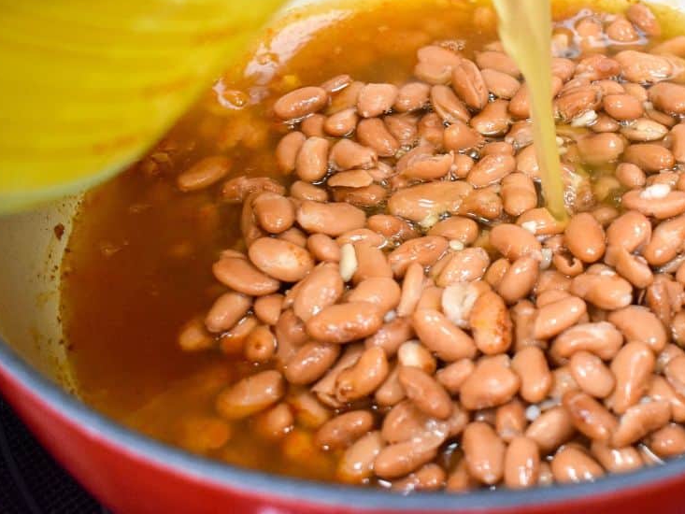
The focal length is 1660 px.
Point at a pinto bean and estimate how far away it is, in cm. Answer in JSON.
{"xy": [345, 322], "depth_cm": 36.5}
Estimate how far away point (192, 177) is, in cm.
41.2
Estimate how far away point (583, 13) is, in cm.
46.7
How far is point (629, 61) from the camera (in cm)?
43.9
